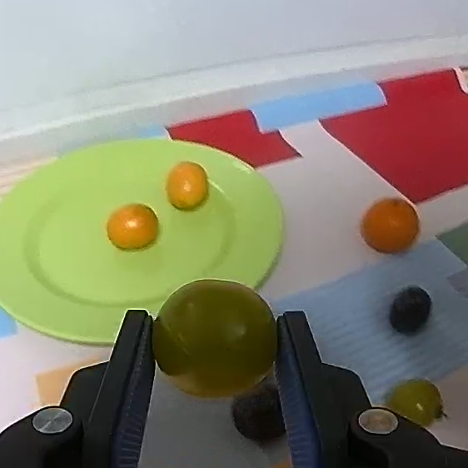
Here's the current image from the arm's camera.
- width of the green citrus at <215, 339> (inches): 1.1
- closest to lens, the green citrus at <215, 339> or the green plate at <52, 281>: green citrus
